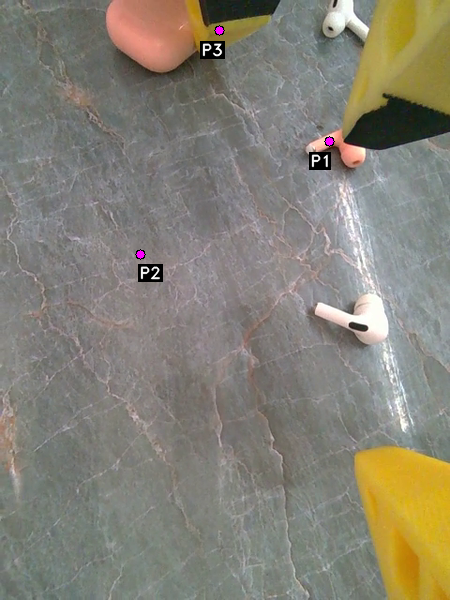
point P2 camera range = 169 mm
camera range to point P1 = 192 mm
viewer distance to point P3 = 169 mm
